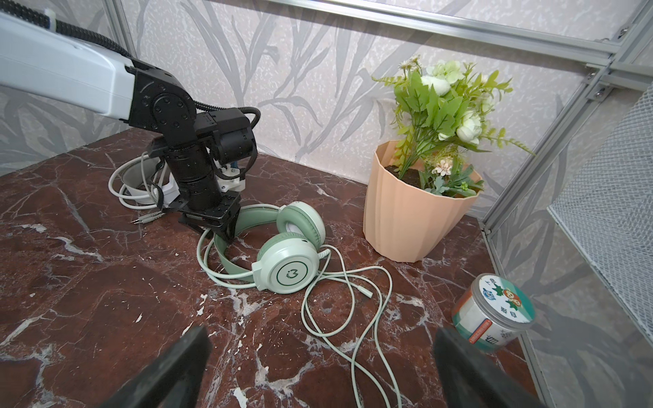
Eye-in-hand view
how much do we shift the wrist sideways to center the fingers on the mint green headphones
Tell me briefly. Maybe 49mm to the left.
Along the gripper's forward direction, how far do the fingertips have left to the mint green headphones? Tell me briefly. About 217mm.
